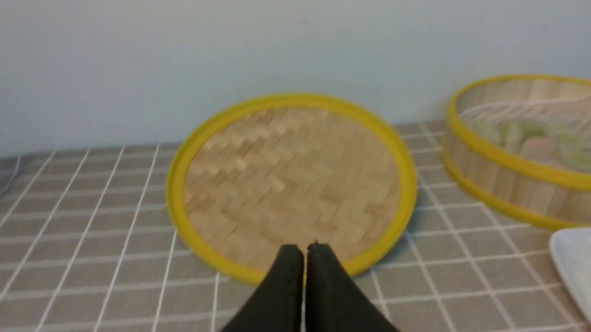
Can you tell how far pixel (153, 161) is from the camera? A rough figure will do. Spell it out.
five hundred twenty-one millimetres
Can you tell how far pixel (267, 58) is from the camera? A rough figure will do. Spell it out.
five hundred twenty-six millimetres
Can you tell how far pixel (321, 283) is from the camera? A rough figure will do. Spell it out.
ninety-two millimetres
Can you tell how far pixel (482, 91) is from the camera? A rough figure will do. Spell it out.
five hundred seventy-four millimetres
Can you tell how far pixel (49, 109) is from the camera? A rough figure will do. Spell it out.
five hundred eleven millimetres
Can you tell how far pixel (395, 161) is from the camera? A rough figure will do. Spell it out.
four hundred thirty-eight millimetres
